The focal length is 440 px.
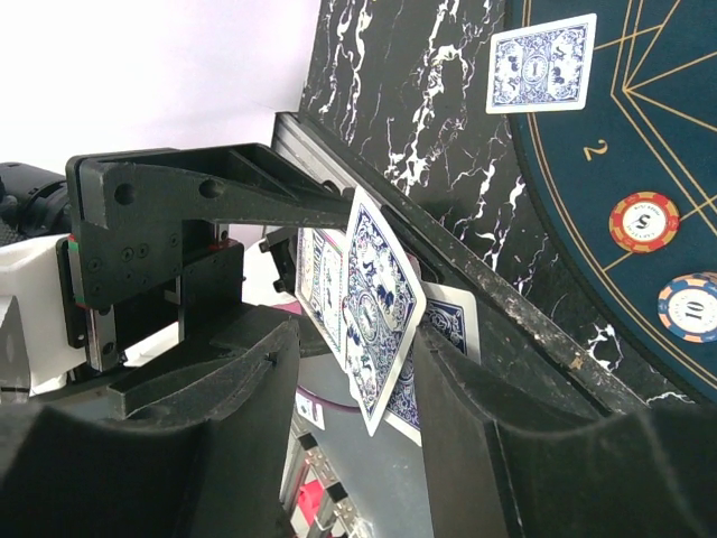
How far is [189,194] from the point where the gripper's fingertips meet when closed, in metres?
0.09

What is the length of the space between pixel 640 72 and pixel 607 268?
0.446 ft

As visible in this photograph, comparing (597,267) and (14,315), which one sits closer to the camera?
(14,315)

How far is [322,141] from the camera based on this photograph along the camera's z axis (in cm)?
62.6

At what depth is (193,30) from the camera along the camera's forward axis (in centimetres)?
55.7

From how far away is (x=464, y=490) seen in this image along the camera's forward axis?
0.08 m

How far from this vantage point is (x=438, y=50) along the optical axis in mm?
427

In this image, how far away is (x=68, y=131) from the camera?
55.9 centimetres

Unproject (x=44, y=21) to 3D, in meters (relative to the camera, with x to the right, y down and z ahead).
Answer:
(-0.345, -0.276, 0.477)

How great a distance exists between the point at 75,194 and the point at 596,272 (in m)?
0.34

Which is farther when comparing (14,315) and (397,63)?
(397,63)

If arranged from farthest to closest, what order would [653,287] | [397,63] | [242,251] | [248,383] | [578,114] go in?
1. [397,63]
2. [578,114]
3. [653,287]
4. [242,251]
5. [248,383]

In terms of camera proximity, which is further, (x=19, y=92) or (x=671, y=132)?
(x=19, y=92)

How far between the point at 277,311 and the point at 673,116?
27.9 cm

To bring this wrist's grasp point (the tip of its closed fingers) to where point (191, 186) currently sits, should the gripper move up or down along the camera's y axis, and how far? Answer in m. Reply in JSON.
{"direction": "up", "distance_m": 0.054}

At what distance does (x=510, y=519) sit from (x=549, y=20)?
37.2 cm

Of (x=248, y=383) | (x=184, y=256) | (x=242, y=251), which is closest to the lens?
(x=248, y=383)

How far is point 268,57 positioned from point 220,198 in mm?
535

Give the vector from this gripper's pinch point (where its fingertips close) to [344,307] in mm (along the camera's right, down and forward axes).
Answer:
(-5, -4, 51)

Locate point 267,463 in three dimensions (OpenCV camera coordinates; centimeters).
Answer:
(-2.0, 4.2, 9.7)

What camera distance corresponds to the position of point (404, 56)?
1.521 feet

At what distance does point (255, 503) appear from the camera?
0.09 metres

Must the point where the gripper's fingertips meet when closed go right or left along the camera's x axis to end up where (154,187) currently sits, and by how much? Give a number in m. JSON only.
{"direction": "left", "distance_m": 0.075}

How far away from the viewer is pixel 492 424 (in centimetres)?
6.6

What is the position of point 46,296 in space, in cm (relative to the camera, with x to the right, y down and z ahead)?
(-12.1, 0.9, 16.9)

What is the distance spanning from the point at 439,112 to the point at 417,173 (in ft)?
0.23

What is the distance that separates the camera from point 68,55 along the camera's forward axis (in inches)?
19.97
